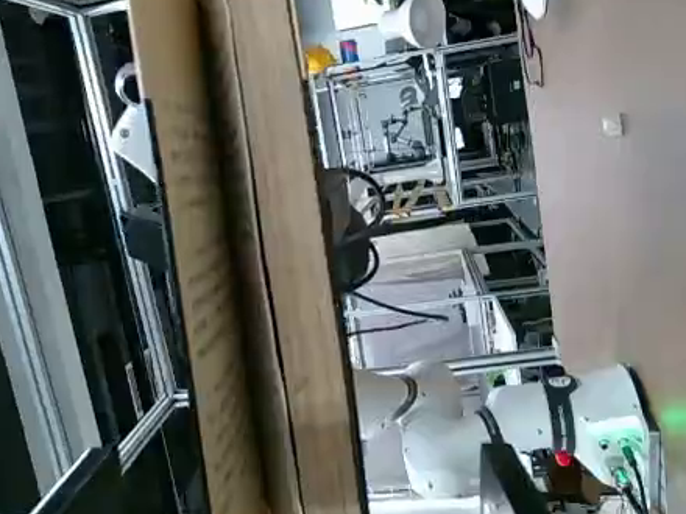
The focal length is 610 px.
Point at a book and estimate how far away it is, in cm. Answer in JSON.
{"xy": [217, 49], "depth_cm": 20.8}
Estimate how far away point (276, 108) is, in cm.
19.0
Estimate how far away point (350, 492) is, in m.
0.19
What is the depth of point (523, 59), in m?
1.55
